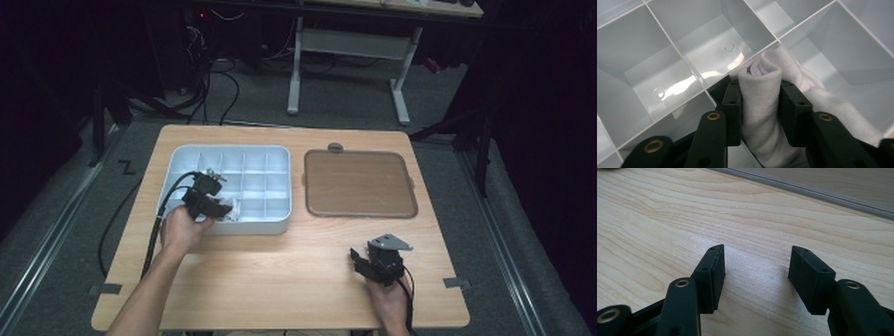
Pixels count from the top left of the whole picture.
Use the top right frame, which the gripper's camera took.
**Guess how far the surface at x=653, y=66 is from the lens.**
0.209 m

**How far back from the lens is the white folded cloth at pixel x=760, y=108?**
0.087 m

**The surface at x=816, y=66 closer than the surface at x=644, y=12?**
No

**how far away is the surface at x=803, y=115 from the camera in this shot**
0.074 m

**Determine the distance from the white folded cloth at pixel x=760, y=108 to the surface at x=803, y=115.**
0.024 m

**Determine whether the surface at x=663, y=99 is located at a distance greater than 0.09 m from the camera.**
Yes

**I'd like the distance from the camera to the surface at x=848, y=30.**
0.195 m

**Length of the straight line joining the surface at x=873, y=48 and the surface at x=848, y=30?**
0.037 m

